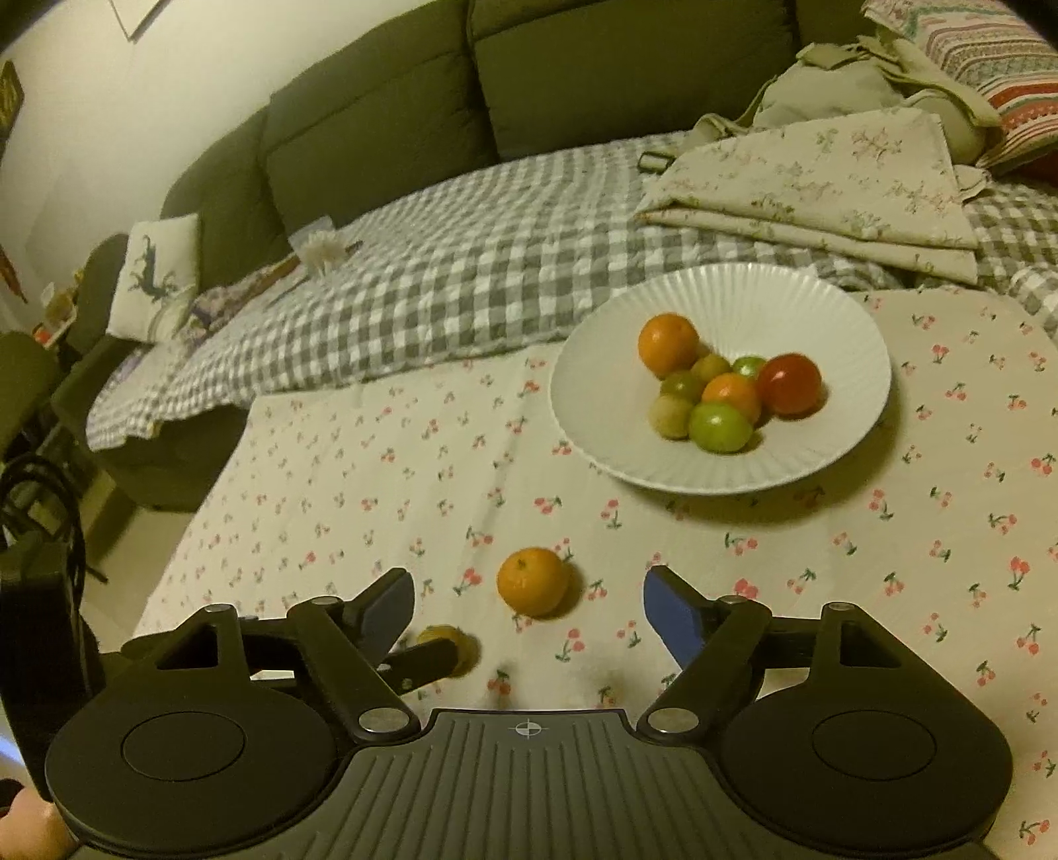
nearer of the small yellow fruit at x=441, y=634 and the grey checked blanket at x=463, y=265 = small yellow fruit
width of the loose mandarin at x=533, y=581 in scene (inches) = 1.4
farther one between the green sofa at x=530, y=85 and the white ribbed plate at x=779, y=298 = green sofa
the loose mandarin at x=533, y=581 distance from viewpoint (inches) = 9.5
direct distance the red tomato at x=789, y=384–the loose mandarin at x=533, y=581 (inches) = 6.7
